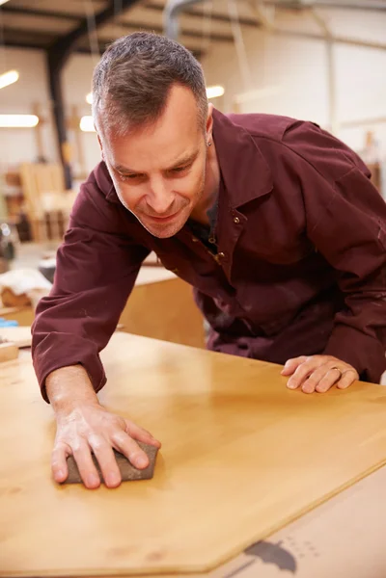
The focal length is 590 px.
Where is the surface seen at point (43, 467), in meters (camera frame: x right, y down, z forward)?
(-0.22, 0.26, 0.86)

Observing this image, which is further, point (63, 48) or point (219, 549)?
point (63, 48)

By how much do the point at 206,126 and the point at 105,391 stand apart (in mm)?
542

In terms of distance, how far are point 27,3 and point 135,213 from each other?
9.51 m

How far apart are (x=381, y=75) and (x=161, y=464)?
10.1m

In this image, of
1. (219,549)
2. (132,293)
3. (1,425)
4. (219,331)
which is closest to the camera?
(219,549)

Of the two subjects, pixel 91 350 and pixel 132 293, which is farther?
pixel 132 293

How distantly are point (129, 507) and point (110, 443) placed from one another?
149 mm

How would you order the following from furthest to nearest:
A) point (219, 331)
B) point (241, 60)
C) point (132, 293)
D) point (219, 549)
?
point (241, 60)
point (132, 293)
point (219, 331)
point (219, 549)

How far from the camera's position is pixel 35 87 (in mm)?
11375

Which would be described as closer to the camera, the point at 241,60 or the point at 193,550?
the point at 193,550

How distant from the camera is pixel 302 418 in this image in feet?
3.08

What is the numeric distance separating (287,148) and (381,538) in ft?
2.60

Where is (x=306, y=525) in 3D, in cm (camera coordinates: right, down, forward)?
(13, 27, 67)

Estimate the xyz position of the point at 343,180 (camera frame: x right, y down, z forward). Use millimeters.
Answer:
(301, -218, 1194)

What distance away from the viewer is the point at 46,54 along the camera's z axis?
37.6 feet

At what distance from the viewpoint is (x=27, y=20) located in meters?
10.1

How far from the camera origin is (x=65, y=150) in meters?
11.1

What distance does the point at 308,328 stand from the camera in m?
1.50

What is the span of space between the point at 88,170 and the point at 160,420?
1160 cm

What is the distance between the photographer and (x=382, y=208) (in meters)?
1.24

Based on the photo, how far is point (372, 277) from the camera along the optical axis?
123 cm

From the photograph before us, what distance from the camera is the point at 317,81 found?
423 inches
